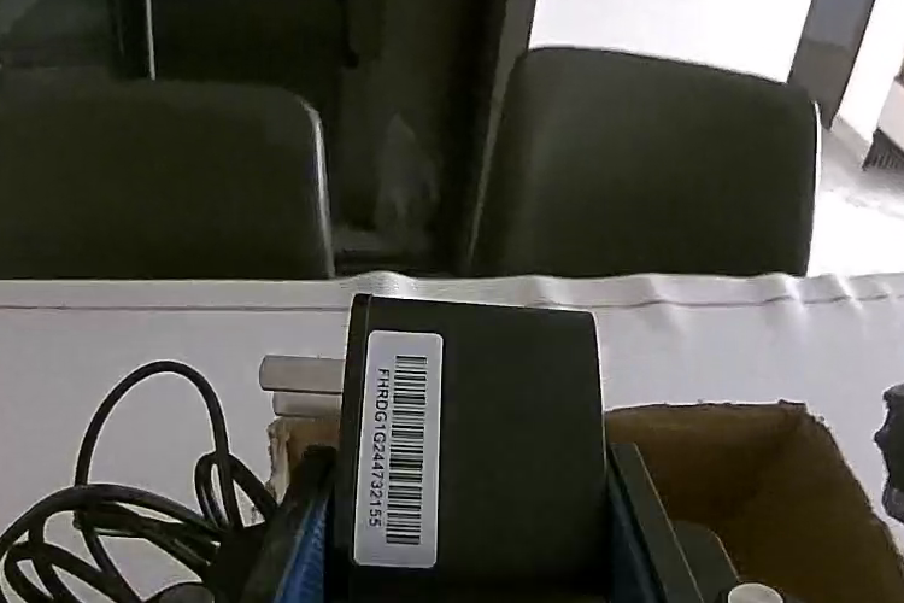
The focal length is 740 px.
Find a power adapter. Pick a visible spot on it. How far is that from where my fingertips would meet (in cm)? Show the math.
Where the fingertips would meet: pixel (466, 470), depth: about 13.1 cm
Power adapter: pixel (473, 510), depth: about 10.3 cm
Ahead = object depth - fingertip depth = 10.3 - 13.1 = -2.8 cm
Right of the fingertips: about 0.1 cm
Down from the fingertips: about -0.1 cm
Straight-line distance = sqrt(ahead^2 + right^2 + down^2) = sqrt((-2.8)^2 + 0.1^2 + (-0.1)^2) = 2.8 cm
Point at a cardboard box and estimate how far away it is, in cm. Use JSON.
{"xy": [753, 472], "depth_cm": 32.2}
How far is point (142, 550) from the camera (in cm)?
36.8
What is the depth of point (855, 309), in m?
0.63
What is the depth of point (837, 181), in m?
2.50
